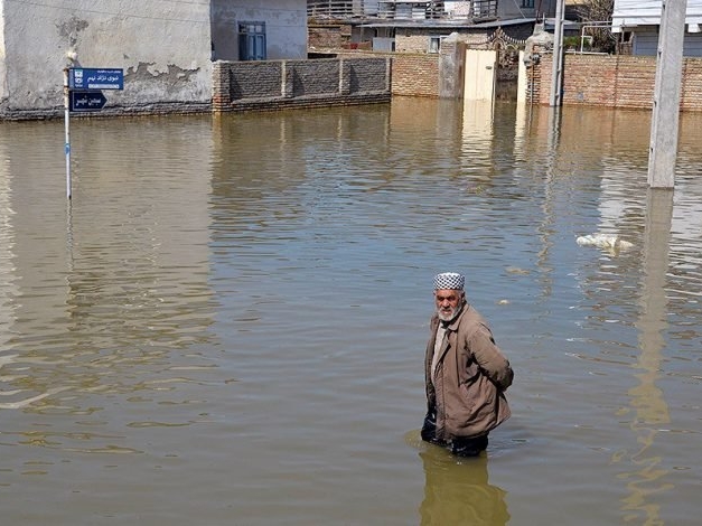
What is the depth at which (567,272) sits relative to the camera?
1335 centimetres

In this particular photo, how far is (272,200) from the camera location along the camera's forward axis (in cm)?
1839

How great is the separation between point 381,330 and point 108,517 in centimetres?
447

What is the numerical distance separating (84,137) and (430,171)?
30.2 ft

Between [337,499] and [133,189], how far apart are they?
12.7m

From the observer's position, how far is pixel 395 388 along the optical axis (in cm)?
908

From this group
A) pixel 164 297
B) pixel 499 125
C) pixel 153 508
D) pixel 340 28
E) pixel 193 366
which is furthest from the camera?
pixel 340 28

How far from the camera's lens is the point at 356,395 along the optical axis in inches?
350

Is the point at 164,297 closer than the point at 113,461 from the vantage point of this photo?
No

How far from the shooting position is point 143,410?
28.0 feet

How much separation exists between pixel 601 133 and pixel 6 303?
72.6 feet

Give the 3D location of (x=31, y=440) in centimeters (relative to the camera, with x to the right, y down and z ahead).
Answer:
(-226, 126, 785)

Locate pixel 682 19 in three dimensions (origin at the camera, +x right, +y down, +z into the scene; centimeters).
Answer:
(549, -403, 1837)

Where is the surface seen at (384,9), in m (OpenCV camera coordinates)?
(1.99, -15.04, 65.76)

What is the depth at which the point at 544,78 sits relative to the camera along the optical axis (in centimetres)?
4049

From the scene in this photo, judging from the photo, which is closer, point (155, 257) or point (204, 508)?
point (204, 508)

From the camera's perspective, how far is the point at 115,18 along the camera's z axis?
32.1 m

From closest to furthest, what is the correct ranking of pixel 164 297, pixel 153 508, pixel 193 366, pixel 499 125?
pixel 153 508
pixel 193 366
pixel 164 297
pixel 499 125

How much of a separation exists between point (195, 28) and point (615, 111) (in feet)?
47.9

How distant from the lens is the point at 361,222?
16547 mm

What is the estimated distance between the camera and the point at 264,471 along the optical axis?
24.2ft

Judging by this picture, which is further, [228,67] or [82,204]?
[228,67]

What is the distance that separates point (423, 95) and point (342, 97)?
5.14m
